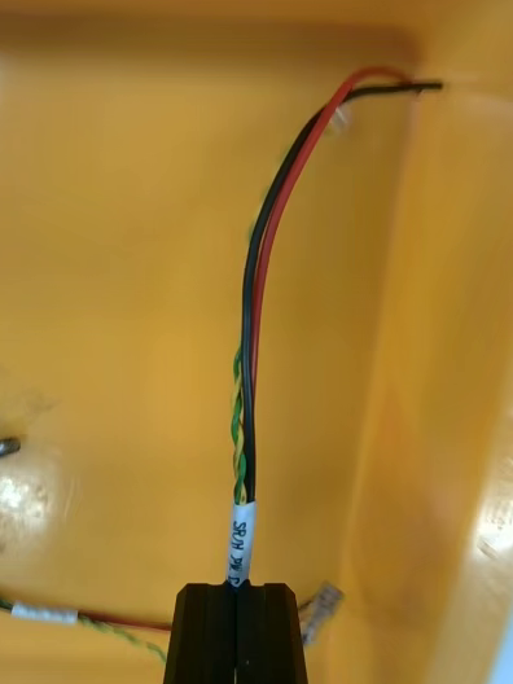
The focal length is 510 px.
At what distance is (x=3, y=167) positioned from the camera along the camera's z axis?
0.13 meters

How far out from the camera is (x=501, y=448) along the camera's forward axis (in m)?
0.10

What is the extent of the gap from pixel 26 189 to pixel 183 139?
4.5cm

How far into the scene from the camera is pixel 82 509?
176 millimetres

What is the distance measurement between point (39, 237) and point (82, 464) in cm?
7.6

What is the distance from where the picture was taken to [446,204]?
0.12 m

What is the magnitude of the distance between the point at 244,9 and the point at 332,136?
0.04 m

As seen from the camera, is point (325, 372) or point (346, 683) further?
point (346, 683)

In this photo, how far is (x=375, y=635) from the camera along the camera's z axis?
15.6cm

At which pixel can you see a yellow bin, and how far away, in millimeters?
[95, 259], 144 millimeters

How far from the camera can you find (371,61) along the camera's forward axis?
0.424 feet

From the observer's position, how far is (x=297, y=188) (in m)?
0.14

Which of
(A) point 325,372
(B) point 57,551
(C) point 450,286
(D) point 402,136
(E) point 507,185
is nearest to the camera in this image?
(E) point 507,185

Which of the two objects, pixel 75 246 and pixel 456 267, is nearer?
pixel 456 267

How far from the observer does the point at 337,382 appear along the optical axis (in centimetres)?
16.2

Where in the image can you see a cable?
(253, 325)

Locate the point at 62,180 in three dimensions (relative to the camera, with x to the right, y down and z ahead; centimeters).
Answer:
(-5.2, -4.4, 13.6)

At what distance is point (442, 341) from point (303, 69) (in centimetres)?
7.6

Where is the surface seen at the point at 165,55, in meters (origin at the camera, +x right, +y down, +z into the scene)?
(-0.023, -0.071, 0.127)
